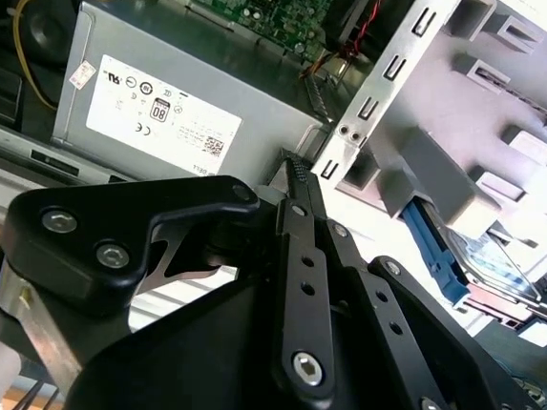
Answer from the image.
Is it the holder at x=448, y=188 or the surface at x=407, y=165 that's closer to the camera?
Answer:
the holder at x=448, y=188
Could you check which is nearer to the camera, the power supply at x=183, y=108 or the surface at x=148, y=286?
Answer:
the surface at x=148, y=286
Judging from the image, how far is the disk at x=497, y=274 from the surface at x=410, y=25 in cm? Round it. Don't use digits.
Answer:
twenty-two centimetres
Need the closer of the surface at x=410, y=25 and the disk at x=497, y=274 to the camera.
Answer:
the surface at x=410, y=25
